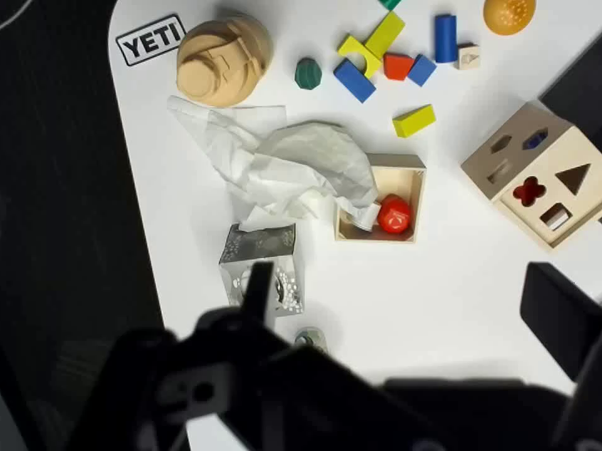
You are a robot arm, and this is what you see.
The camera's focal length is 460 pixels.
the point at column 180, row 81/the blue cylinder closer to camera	the point at column 180, row 81
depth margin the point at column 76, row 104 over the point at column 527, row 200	0.812 m
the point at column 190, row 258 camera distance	0.835 m
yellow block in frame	1
